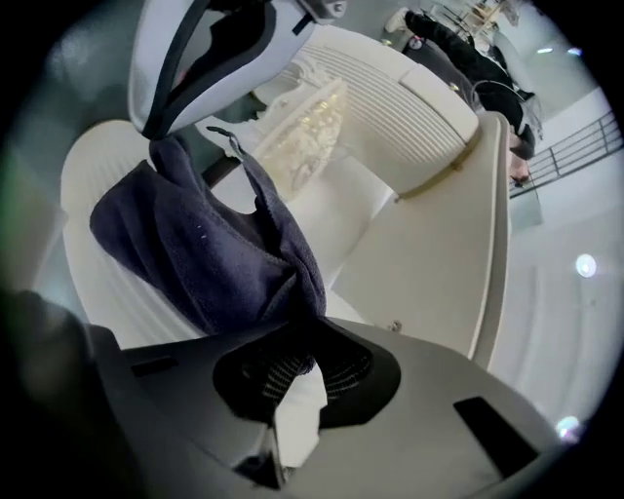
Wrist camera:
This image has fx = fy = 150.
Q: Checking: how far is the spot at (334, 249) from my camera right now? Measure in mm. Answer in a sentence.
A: The spot at (334, 249) appears at a camera distance of 603 millimeters.
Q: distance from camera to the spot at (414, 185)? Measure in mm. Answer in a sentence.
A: Relative to the camera, the spot at (414, 185) sits at a depth of 381 millimeters.
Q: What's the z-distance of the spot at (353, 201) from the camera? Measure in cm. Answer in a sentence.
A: The spot at (353, 201) lies at roughly 67 centimeters from the camera.
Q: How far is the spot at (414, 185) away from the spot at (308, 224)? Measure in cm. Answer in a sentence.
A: Going straight from the spot at (414, 185) to the spot at (308, 224) covers 41 centimeters.
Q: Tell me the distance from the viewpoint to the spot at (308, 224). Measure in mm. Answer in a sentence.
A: The range from the camera to the spot at (308, 224) is 599 millimeters.
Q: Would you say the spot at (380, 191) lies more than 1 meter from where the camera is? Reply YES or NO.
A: NO
